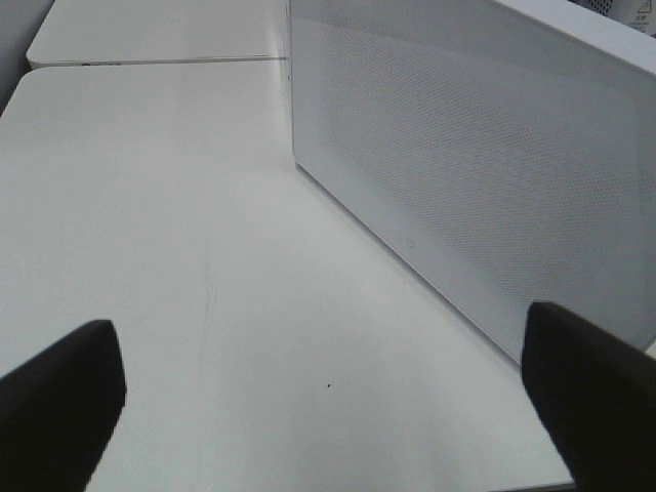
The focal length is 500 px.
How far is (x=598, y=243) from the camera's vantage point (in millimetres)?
278

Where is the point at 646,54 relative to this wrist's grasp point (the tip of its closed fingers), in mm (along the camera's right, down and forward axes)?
(142, -106, 105)

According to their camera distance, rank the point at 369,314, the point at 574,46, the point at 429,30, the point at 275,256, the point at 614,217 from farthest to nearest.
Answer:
the point at 275,256, the point at 369,314, the point at 429,30, the point at 614,217, the point at 574,46

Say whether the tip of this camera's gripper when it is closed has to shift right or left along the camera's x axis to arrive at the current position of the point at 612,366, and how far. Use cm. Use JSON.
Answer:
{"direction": "right", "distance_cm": 5.0}

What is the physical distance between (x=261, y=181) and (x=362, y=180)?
12.9 centimetres

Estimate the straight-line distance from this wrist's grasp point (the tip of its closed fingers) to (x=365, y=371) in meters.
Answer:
0.283

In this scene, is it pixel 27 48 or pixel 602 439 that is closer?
pixel 602 439

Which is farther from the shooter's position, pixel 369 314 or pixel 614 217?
pixel 369 314

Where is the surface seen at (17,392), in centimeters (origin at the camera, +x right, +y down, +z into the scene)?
(-5.2, 2.8, 8.6)

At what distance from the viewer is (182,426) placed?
35.9 cm

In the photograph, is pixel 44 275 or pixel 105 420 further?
pixel 44 275

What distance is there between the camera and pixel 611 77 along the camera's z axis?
0.231 metres

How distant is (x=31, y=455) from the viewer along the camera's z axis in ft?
0.281

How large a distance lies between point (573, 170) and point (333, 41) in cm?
20.9

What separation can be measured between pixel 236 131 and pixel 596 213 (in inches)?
16.44

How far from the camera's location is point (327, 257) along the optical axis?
466 millimetres

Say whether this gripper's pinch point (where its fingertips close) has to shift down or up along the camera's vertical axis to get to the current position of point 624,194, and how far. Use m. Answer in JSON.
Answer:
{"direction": "up", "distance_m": 0.046}

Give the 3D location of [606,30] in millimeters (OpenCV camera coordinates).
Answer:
(132, -91, 240)

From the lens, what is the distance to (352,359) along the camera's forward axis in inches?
15.61

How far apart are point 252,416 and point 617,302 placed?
0.248 m

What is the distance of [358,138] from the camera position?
427 mm

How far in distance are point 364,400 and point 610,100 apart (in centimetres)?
25.4

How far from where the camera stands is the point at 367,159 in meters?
0.429

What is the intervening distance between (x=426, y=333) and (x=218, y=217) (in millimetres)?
227

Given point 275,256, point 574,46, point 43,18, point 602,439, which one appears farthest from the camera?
point 43,18

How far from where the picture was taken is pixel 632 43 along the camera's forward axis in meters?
0.232

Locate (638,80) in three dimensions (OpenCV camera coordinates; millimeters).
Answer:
(136, -62, 222)
